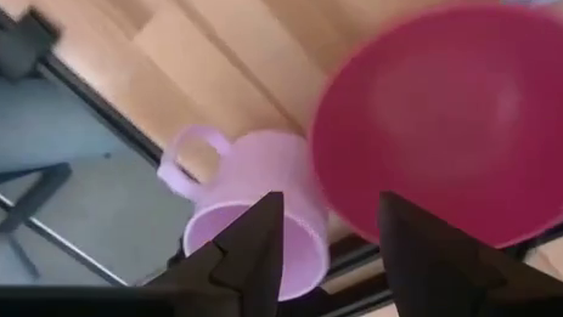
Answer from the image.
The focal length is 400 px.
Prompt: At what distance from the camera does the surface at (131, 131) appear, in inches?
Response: Looks like 12.4 inches.

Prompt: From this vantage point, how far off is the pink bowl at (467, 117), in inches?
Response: Maybe 9.8 inches.

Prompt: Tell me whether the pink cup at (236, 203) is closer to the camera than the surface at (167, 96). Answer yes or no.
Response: Yes

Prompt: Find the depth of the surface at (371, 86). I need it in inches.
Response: 9.7 inches, roughly.

